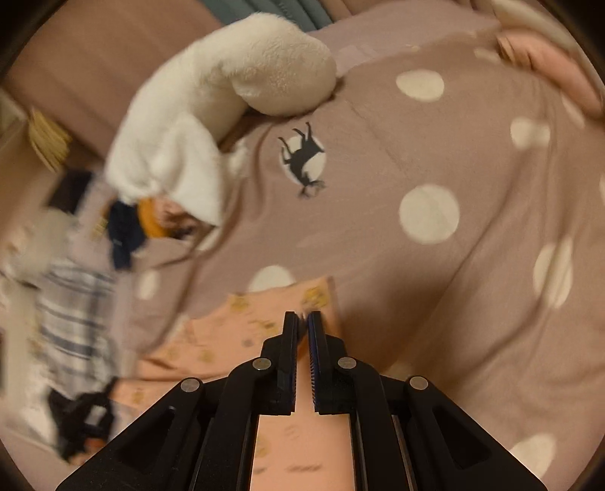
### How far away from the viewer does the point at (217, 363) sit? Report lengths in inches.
It's 10.2in away.

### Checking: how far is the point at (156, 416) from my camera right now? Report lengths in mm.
Looks like 47mm.

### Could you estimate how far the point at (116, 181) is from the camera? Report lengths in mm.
The camera is 390mm from the point at (116, 181).

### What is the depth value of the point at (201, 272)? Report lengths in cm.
Somewhere near 33.8cm.

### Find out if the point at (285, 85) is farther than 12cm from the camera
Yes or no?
yes

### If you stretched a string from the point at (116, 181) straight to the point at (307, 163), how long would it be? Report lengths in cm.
Roughly 45.8cm.

